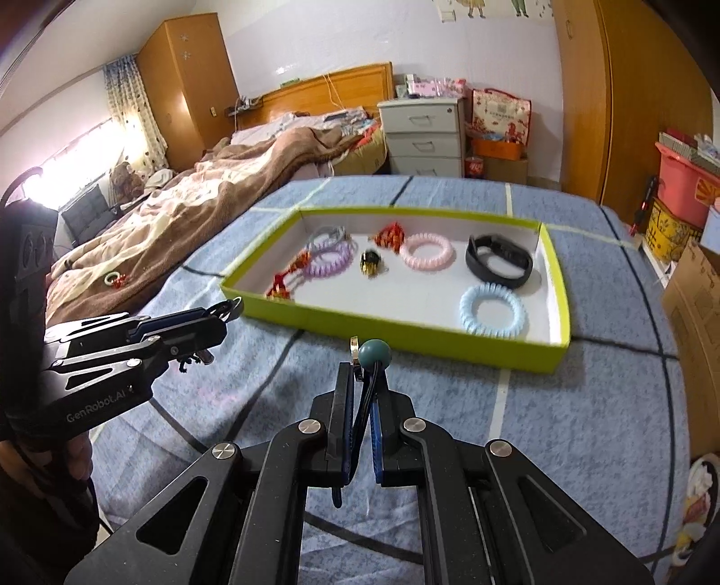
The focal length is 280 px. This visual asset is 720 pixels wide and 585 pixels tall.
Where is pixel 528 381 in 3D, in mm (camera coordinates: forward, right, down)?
(149, 109, 51)

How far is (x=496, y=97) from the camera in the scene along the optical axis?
3.464ft

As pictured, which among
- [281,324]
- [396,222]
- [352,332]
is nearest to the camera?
[352,332]

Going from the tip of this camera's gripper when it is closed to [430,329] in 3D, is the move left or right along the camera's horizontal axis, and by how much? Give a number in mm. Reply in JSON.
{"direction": "right", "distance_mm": 41}

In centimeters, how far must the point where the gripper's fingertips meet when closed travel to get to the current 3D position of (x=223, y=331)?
8.9

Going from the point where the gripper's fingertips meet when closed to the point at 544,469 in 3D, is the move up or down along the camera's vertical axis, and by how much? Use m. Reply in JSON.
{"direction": "down", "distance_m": 0.056}

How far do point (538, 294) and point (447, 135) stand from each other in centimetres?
122.6

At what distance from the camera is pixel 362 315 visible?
17.3 centimetres

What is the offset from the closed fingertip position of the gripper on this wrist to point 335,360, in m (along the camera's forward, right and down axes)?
(0.062, -0.017, 0.004)

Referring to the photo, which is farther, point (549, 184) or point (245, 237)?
point (549, 184)

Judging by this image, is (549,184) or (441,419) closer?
(441,419)

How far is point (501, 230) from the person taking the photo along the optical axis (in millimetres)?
239

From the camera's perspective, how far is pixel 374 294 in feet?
0.76

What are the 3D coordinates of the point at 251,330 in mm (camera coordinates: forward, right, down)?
(229, -93, 25)

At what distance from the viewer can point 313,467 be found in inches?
2.55

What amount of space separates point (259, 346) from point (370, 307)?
0.315ft

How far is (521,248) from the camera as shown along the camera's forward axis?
21.4cm

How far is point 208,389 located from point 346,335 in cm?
12.1

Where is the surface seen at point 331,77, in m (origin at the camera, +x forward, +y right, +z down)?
(1.390, -0.176, -1.496)

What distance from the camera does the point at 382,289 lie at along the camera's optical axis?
23.4cm

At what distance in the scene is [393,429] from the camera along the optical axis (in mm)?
78

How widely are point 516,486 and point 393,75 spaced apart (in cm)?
191.8

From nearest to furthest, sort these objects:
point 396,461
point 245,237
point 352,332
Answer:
point 396,461, point 352,332, point 245,237

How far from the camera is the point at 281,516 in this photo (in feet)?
0.15

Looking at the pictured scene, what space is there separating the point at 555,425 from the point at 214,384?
244 millimetres

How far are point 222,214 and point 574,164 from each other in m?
1.50
